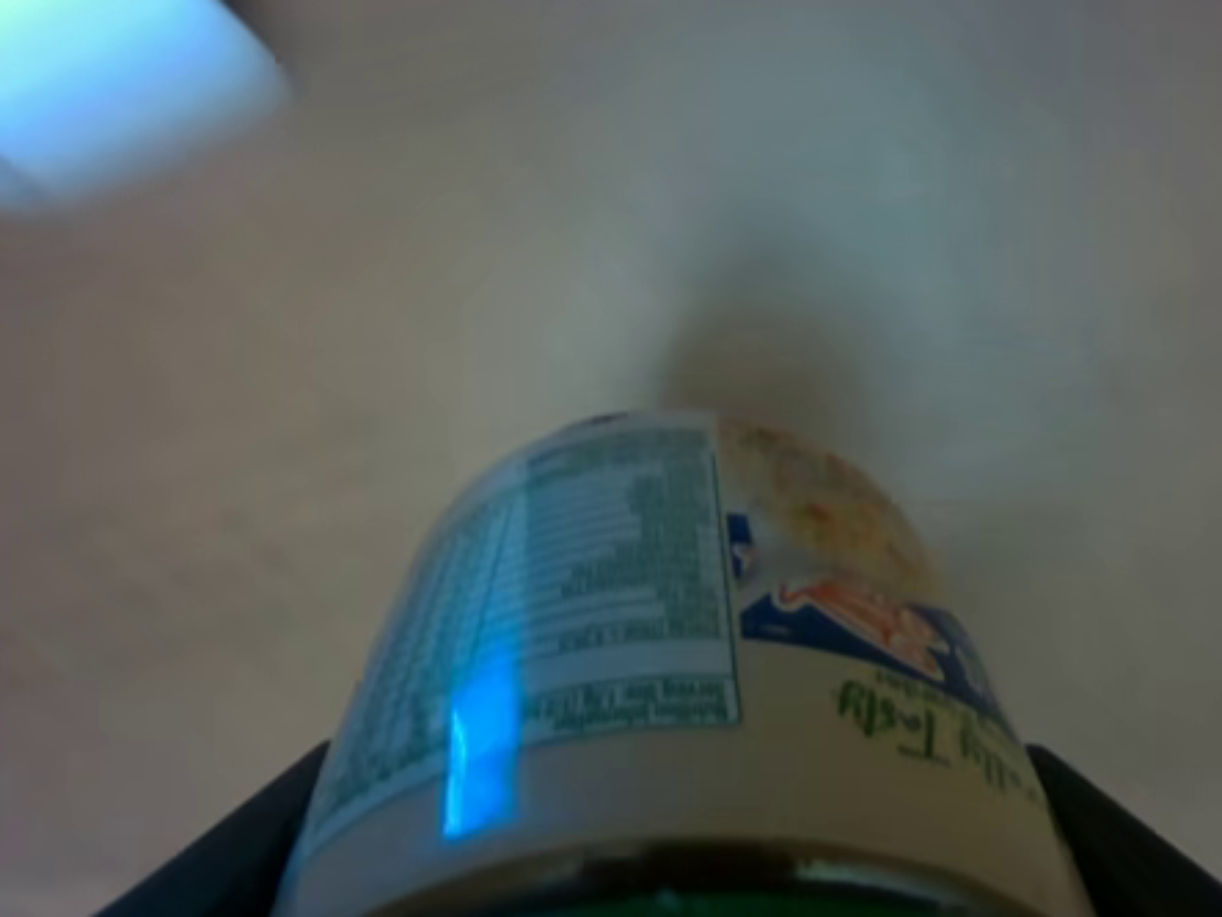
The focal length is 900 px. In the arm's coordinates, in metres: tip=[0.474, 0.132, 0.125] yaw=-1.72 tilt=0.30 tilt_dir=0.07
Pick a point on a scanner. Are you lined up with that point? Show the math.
Scanner: at (42, 72)
Going straight down, the gripper lands at: (743, 538)
Error right in the picture ≈ -0.151 m
Error up in the picture ≈ 0.105 m
Picture right, in the arm's axes = (cos(yaw), sin(yaw)) = (cos(-1.72), sin(-1.72)) = (-0.149, -0.989)
Picture up, in the arm's axes = (-sin(yaw), cos(yaw)) = (0.989, -0.149)
Move = error right · picture right + error up · picture up = -0.151 · (-0.149, -0.989) + 0.105 · (0.989, -0.149) = (0.126, 0.134) m
New position = tip + move = (0.474, 0.132) + (0.126, 0.134) = (0.600, 0.266) m
Length of the move = √(0.126² + 0.134²) = 0.184 m
Lined up (within 0.02 m)? 0.184 ≥ 0.02, so no
